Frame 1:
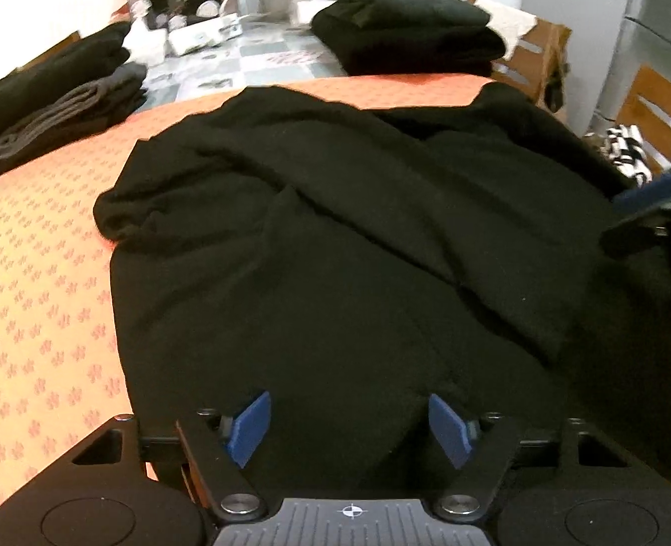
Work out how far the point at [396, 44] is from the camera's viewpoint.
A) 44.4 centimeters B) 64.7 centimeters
A
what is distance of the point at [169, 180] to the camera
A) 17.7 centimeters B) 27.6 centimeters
B
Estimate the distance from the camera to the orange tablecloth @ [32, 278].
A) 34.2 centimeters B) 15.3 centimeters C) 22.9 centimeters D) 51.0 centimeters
C
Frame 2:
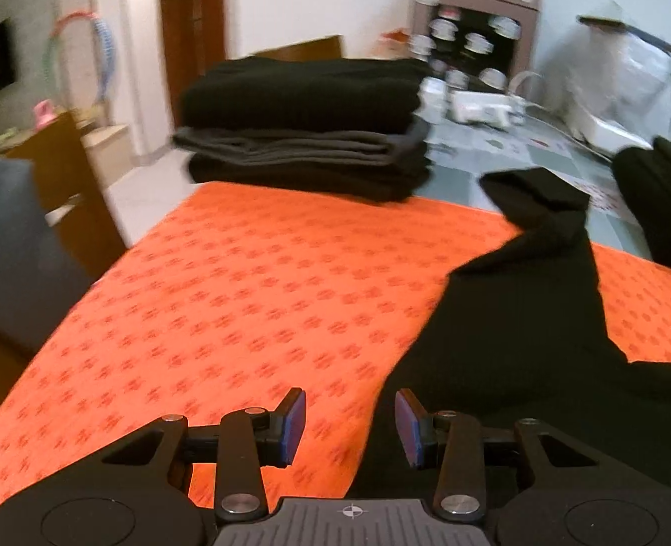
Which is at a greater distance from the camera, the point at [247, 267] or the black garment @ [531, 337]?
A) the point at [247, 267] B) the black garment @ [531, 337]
A
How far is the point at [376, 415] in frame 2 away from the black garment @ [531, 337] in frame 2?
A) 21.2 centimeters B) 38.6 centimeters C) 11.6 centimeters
C
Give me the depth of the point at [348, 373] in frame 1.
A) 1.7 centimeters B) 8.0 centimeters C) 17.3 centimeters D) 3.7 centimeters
C
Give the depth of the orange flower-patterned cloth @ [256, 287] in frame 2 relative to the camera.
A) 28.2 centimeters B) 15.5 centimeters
A
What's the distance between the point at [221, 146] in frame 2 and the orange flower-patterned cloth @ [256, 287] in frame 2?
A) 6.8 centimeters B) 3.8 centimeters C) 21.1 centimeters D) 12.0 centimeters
C
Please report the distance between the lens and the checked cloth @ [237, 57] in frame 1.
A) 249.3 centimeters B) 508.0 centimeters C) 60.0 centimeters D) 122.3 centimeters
C
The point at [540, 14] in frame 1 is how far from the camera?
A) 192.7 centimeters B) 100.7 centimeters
B
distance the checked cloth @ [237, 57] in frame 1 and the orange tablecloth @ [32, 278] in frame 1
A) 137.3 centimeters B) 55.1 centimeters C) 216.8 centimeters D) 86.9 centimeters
B
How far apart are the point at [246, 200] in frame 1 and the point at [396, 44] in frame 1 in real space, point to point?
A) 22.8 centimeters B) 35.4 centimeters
B
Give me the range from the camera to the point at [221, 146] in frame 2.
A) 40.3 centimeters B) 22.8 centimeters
A
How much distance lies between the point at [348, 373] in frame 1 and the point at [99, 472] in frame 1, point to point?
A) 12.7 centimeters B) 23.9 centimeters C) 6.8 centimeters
A
